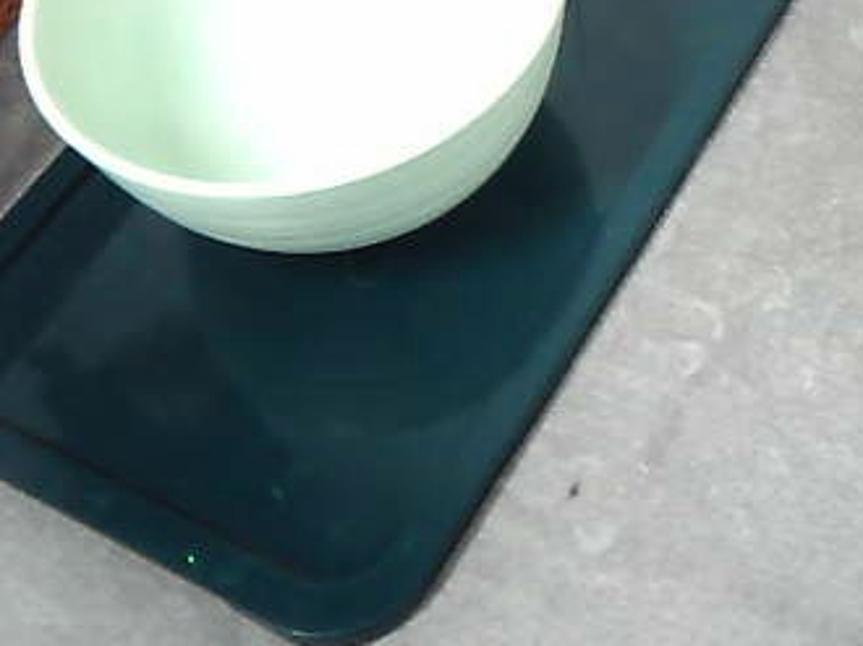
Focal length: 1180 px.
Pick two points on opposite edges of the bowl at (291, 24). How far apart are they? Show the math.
Physical size ≈ 12.7 cm
Edge pixels: (19, 30), (560, 30)
Apparent size = 560 - 19 = 541 px
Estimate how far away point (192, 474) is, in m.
0.293
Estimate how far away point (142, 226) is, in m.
0.330
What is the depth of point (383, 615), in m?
0.268
